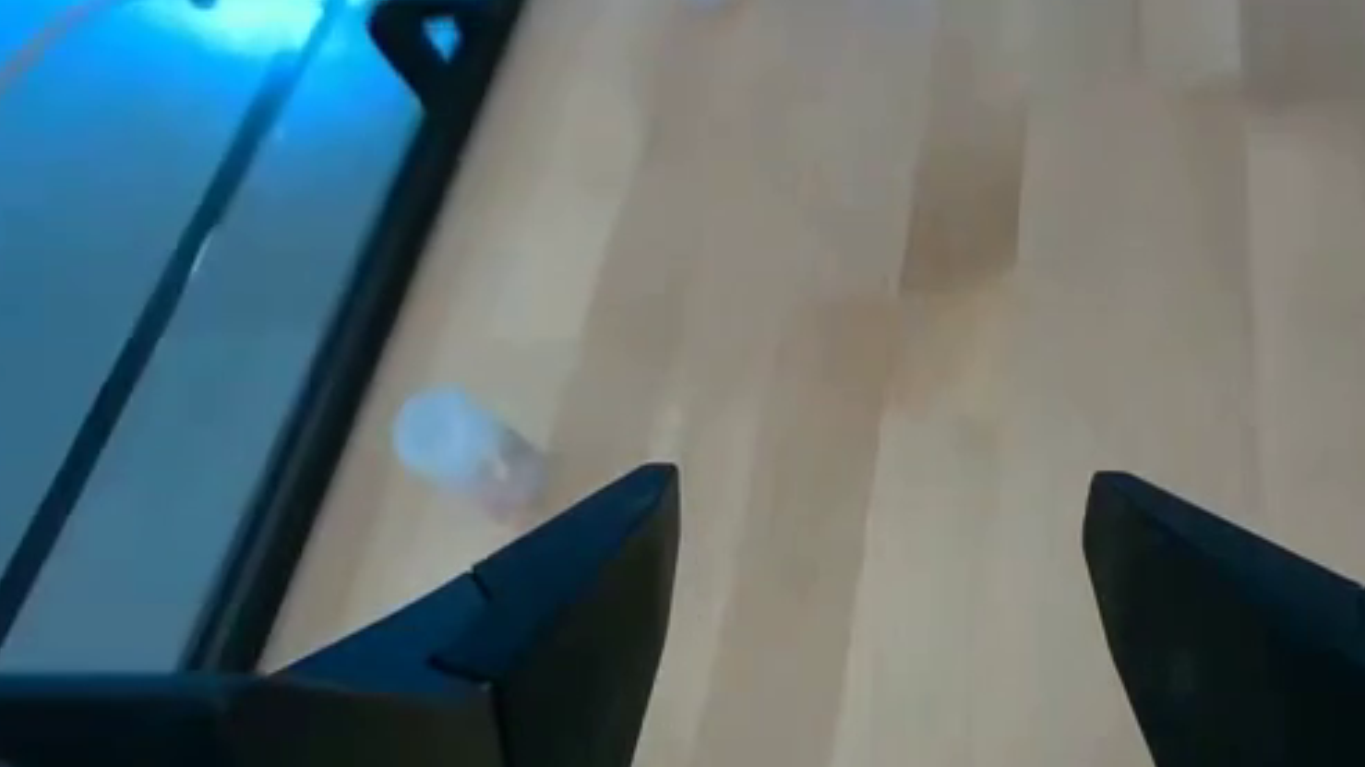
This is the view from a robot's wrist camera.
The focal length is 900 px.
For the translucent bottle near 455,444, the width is 1.3 inches.
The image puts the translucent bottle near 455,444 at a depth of 13.0 inches.
